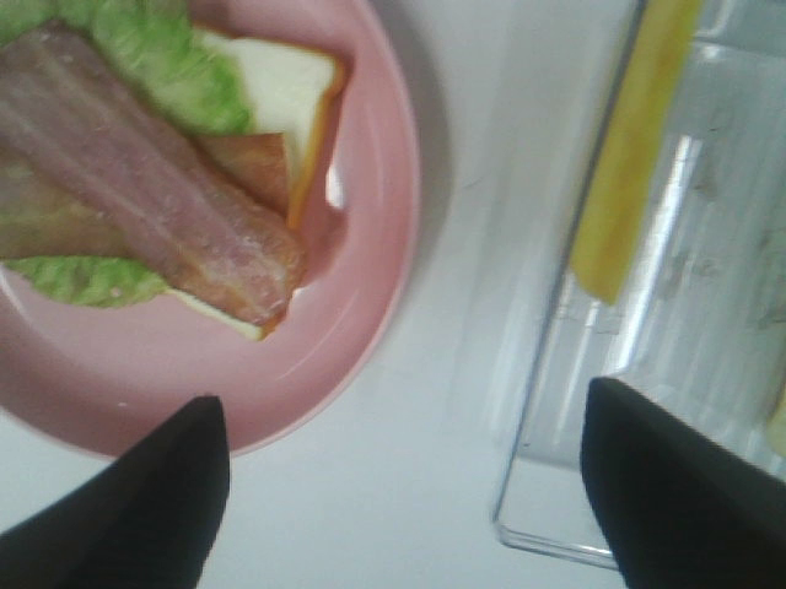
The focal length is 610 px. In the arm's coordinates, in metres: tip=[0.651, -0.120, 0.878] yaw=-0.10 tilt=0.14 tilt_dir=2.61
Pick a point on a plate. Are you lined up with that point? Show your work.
Plate: at (91, 374)
Going straight down, the gripper lands at: (428, 249)
Offset right in the image ≈ -0.141 m
Offset up in the image ≈ -0.057 m
Image right, in the arm's axes = (cos(yaw), sin(yaw)) = (cos(-0.10), sin(-0.10)) = (0.995, -0.100)
Image up, in the arm's axes = (-sin(yaw), cos(yaw)) = (0.100, 0.995)
Move = offset right · image right + offset up · image up = -0.141 · (0.995, -0.100) + (-0.057) · (0.100, 0.995) = (-0.146, -0.043) m
Target = tip + move = (0.651, -0.120) + (-0.146, -0.043) = (0.505, -0.163) m
Distance to move = √((-0.146)² + (-0.043)²) = 0.152 m
Lined up (within 0.02 m)? 0.152 ≥ 0.02, so no
